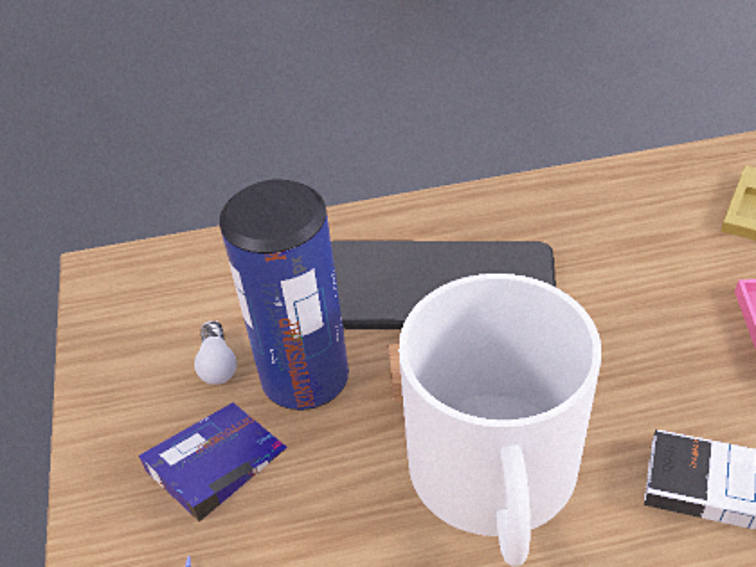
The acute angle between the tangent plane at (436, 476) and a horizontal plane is 89 degrees.
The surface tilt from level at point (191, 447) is 14 degrees.
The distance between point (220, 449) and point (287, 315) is 3.7 inches.
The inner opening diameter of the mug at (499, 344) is 3.4 inches.
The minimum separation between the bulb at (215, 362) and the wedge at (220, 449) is 0.5 inches.
